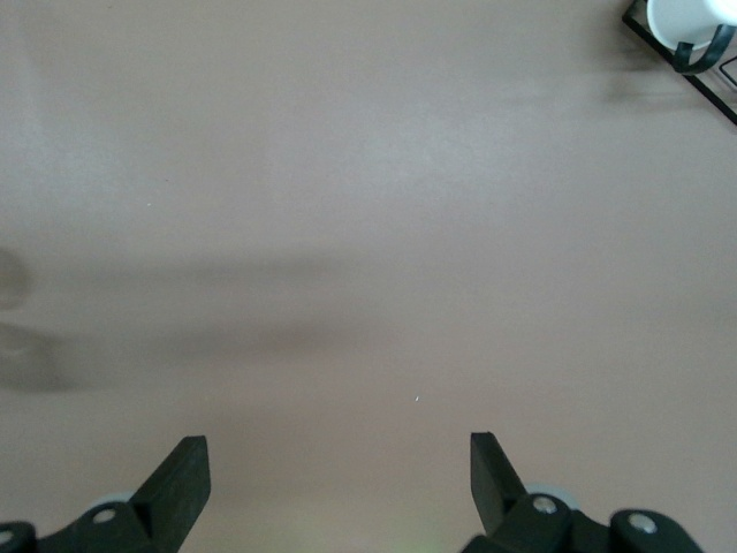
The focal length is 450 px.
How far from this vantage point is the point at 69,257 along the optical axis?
0.58 metres

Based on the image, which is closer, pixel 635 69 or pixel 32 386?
pixel 635 69

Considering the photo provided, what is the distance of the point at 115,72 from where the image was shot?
1.765ft

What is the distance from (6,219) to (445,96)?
1.903 ft

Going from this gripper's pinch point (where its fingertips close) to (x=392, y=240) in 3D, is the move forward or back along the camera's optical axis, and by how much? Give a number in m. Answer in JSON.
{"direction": "forward", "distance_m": 0.416}

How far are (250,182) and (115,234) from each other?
190 millimetres

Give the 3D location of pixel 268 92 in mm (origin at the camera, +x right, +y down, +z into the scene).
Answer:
(-126, -228, 545)

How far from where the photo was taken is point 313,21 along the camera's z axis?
53.1cm

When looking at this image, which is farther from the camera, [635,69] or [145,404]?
[145,404]

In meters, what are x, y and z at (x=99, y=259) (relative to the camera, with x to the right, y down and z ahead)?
(-0.356, -0.024, 0.579)

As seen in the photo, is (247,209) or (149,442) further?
(149,442)

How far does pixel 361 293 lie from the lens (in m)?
0.59

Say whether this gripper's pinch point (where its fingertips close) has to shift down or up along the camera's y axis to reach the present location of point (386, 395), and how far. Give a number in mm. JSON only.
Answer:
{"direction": "down", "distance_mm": 103}

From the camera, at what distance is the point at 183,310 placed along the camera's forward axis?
1.947 feet

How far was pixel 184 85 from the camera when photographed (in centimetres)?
54.2

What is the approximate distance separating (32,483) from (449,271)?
26.20 inches

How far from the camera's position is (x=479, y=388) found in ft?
2.03

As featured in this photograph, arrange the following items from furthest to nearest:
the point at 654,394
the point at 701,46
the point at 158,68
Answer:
the point at 654,394
the point at 158,68
the point at 701,46

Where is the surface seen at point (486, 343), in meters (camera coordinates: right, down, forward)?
(0.157, 0.089, 0.608)

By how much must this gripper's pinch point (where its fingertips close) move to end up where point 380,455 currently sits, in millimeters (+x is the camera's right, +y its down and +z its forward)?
(24, 194, 472)

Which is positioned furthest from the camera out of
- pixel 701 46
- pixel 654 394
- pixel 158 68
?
pixel 654 394

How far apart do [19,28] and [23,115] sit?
0.324 ft

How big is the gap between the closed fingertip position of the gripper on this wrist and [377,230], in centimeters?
43.2

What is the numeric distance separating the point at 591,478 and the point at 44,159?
0.86m

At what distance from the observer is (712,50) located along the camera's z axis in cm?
43.2

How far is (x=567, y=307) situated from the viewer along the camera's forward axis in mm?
600

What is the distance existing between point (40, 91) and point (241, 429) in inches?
19.72
